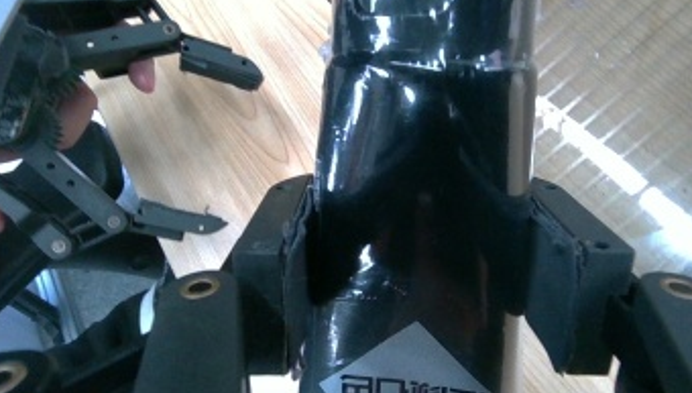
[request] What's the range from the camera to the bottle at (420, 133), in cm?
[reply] Roughly 7.3 centimeters.
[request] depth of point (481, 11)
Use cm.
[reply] I'd estimate 6.9 centimeters.
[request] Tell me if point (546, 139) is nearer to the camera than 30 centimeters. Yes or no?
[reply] yes
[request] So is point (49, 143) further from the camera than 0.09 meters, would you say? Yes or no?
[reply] yes
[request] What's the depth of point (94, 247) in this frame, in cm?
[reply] That's 46.3 centimeters.
